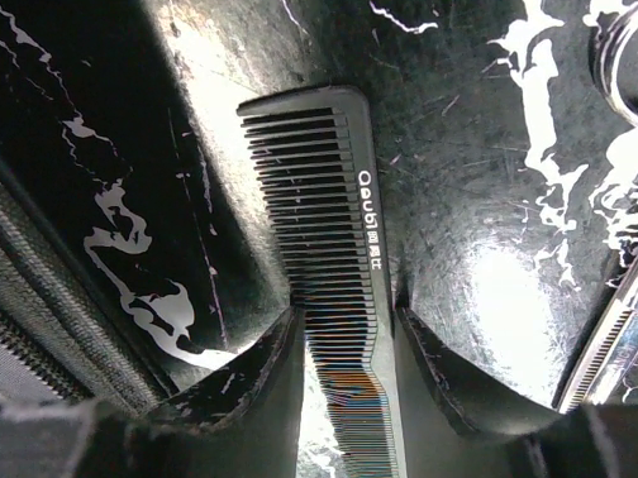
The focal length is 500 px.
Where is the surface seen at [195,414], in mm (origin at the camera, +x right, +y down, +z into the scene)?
(-18, 26, 74)

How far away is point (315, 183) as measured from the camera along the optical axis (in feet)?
0.40

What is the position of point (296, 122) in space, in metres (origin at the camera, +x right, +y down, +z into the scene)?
(-0.005, -0.026, 0.113)

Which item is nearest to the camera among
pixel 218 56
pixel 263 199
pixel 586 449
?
pixel 586 449

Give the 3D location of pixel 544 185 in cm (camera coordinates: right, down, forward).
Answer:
(5.5, -1.3, 11.7)

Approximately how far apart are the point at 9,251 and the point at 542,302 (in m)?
0.13

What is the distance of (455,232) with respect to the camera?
128 millimetres

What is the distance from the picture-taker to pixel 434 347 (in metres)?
0.11

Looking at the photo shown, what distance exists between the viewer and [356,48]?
0.10 metres

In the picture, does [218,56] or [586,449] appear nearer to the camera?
[586,449]

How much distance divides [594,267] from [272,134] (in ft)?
0.31

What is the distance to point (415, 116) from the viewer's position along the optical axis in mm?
110

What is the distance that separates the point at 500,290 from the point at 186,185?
3.56 inches

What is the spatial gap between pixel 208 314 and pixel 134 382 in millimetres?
47

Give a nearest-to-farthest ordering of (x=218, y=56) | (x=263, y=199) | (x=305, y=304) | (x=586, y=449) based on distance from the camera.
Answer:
1. (x=586, y=449)
2. (x=218, y=56)
3. (x=263, y=199)
4. (x=305, y=304)

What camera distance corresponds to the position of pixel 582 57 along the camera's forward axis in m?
0.10

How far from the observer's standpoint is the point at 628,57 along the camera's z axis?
0.10 metres

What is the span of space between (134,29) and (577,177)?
0.10 metres

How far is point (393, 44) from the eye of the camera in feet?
0.33

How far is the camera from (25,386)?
0.16 metres

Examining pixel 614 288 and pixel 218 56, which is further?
pixel 614 288

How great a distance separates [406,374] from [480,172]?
0.167 ft
